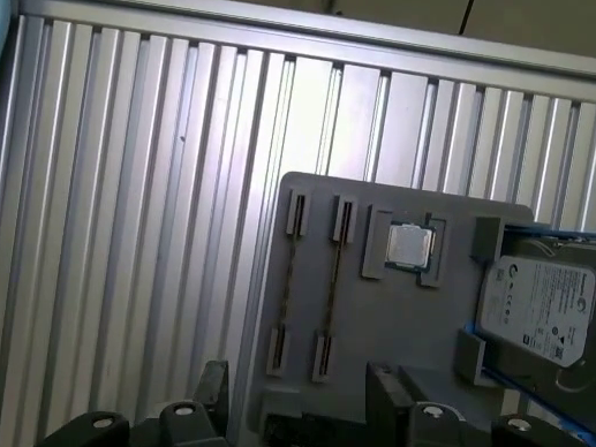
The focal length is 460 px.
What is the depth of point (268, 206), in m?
0.37
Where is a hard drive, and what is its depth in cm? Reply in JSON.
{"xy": [551, 309], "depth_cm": 27.8}
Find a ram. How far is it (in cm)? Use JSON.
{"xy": [332, 288], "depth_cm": 36.1}
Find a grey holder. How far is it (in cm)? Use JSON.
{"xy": [404, 330], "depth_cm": 36.7}
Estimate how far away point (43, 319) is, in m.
0.37
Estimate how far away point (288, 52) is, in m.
0.37
